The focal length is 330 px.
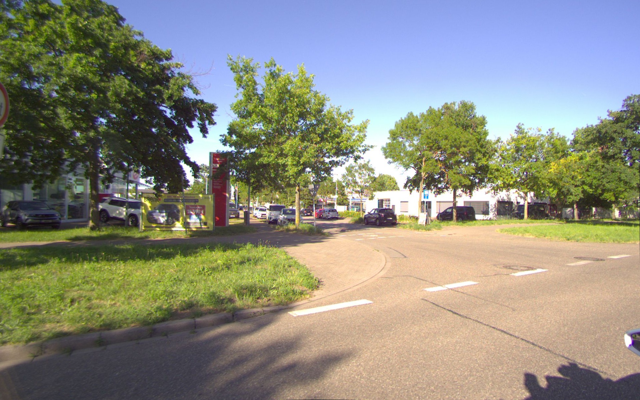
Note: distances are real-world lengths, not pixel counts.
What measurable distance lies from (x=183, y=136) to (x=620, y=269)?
61.1 ft

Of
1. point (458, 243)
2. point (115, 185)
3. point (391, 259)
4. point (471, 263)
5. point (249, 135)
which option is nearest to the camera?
point (471, 263)

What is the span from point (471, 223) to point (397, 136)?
350 inches

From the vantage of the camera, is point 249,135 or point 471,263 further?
point 249,135

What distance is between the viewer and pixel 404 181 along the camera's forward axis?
30515mm

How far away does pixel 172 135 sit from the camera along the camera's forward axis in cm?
1507

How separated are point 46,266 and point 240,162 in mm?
11275

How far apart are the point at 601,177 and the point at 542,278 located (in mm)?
21526

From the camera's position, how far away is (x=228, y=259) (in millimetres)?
8240

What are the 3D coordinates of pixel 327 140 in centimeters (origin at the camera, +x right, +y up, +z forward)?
(30, 369, 2032)

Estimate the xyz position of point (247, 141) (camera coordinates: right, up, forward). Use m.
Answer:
(-4.29, 3.37, 18.80)

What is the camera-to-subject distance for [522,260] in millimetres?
9464

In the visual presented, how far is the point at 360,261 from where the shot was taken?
9.54 m

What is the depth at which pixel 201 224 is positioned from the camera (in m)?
16.2

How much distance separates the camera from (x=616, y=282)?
6566 mm

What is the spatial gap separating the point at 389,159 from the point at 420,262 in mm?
17404

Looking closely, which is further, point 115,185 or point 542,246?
point 115,185

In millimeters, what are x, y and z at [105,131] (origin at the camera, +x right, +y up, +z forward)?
(-7916, 2501, 11996)

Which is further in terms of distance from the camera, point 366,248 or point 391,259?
point 366,248

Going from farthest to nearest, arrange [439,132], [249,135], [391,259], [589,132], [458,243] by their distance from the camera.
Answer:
[589,132] > [439,132] > [249,135] > [458,243] > [391,259]

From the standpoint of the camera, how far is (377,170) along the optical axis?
117 ft

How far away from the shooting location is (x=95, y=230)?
14234 millimetres

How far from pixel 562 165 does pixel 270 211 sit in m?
27.5
